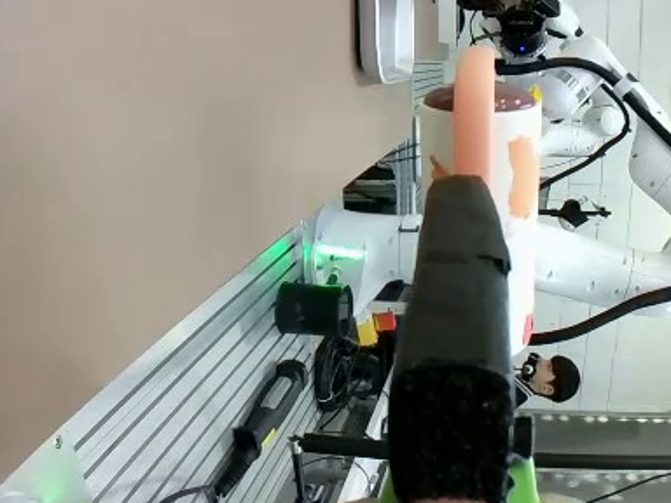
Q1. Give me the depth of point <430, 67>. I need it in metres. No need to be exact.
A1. Somewhere near 2.47 m.

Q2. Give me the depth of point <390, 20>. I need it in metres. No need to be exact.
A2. Somewhere near 0.93 m.

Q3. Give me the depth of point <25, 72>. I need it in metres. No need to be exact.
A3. Somewhere near 0.25 m.

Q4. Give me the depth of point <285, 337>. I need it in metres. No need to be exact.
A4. Somewhere near 0.98 m.

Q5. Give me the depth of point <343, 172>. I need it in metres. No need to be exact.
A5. Somewhere near 0.75 m.

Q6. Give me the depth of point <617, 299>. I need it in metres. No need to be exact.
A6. Somewhere near 0.96 m.

